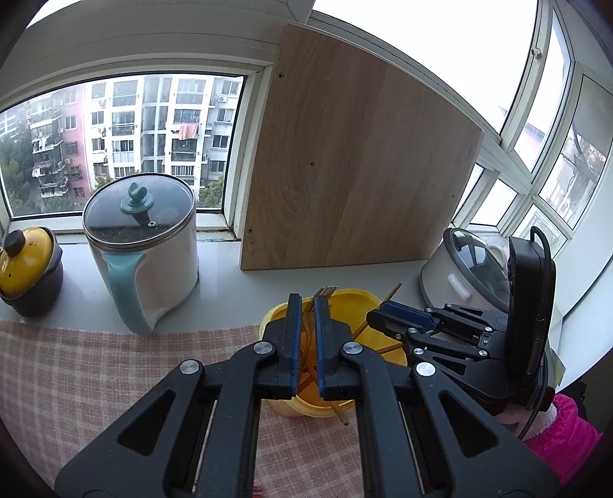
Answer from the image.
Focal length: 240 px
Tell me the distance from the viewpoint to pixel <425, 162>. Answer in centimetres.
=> Maybe 42.9 centimetres.
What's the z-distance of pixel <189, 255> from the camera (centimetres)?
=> That's 29.6 centimetres.
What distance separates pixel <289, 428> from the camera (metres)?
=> Roughly 0.233 metres from the viewpoint.
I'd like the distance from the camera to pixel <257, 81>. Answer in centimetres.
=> Depth: 29.7 centimetres.
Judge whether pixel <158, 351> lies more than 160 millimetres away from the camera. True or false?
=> True.
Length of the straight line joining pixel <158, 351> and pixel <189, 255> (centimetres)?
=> ~14.6 centimetres
